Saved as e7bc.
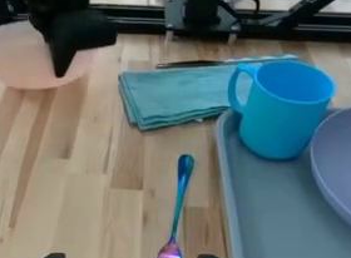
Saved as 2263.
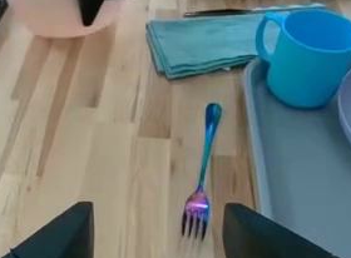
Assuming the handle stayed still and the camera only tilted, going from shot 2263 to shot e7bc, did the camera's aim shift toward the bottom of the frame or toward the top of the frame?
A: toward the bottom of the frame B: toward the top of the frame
B

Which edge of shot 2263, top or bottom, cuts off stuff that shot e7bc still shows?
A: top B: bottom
A

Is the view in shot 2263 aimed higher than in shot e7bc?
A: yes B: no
B

